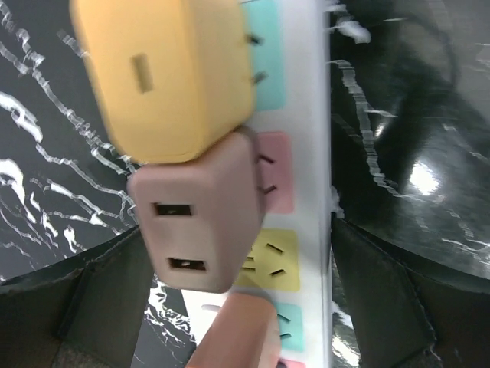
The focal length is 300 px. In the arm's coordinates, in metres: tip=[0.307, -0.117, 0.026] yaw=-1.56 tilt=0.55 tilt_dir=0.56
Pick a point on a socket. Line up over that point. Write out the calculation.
Socket: pixel (274, 159)
Where the gripper would land: (253, 212)
Error right in the image ≈ 0.018 m
Error up in the image ≈ 0.043 m
Image right, in the arm's axes = (cos(yaw), sin(yaw)) = (cos(-1.56), sin(-1.56)) = (0.011, -1.000)
Image up, in the arm's axes = (-sin(yaw), cos(yaw)) = (1.000, 0.011)
Move = error right × image right + error up × image up = 0.018 × (0.011, -1.000) + 0.043 × (1.000, 0.011) = (0.043, -0.018) m
Target = tip + move = (0.307, -0.117) + (0.043, -0.018) = (0.350, -0.135) m
Length of the move = √(0.043² + (-0.018)²) = 0.047 m
Lined up before the move (within 0.02 m)? 0.047 ≥ 0.02, so no
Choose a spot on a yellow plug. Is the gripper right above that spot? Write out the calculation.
Yellow plug: pixel (169, 67)
Where the gripper would land: (253, 212)
Error right in the image ≈ 0.001 m
Error up in the image ≈ 0.075 m
Image right, in the arm's axes = (cos(yaw), sin(yaw)) = (cos(-1.56), sin(-1.56)) = (0.011, -1.000)
Image up, in the arm's axes = (-sin(yaw), cos(yaw)) = (1.000, 0.011)
Move = error right × image right + error up × image up = 0.001 × (0.011, -1.000) + 0.075 × (1.000, 0.011) = (0.075, 0.000) m
Target = tip + move = (0.307, -0.117) + (0.075, 0.000) = (0.382, -0.117) m
Length of the move = √(0.075² + 0.000²) = 0.075 m
Lined up (within 0.02 m)? 0.075 ≥ 0.02, so no
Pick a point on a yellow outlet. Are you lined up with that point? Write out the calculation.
Yellow outlet: pixel (271, 267)
Where the gripper would land: (253, 212)
Error right in the image ≈ 0.018 m
Error up in the image ≈ -0.007 m
Image right, in the arm's axes = (cos(yaw), sin(yaw)) = (cos(-1.56), sin(-1.56)) = (0.011, -1.000)
Image up, in the arm's axes = (-sin(yaw), cos(yaw)) = (1.000, 0.011)
Move = error right × image right + error up × image up = 0.018 × (0.011, -1.000) + (-0.007) × (1.000, 0.011) = (-0.007, -0.018) m
Target = tip + move = (0.307, -0.117) + (-0.007, -0.018) = (0.300, -0.135) m
Length of the move = √((-0.007)² + (-0.018)²) = 0.019 m
Lined up (within 0.02 m)? 0.019 < 0.02, so yes
